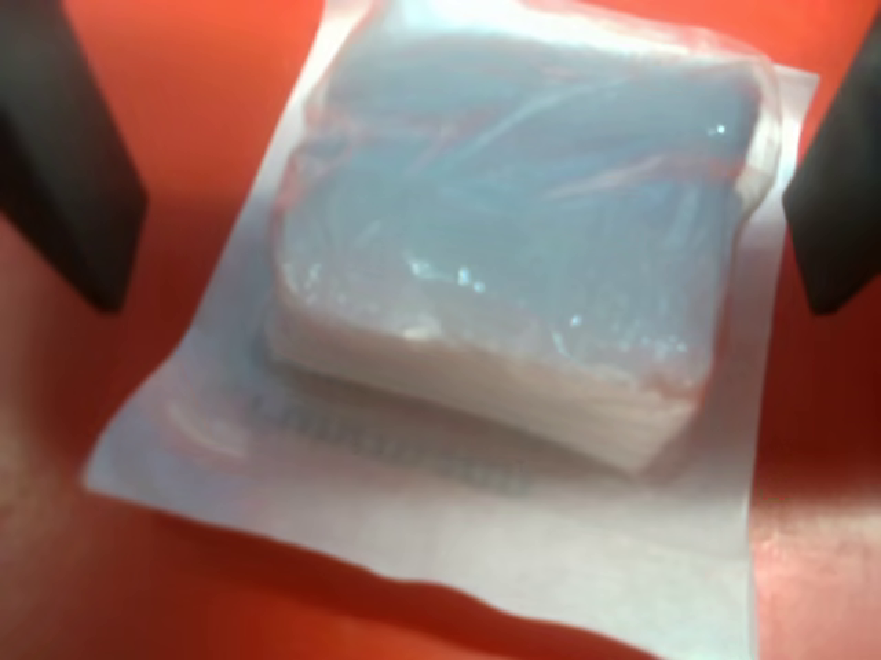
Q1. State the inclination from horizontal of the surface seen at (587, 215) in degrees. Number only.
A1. 2

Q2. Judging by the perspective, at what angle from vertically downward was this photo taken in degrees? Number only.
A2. 24

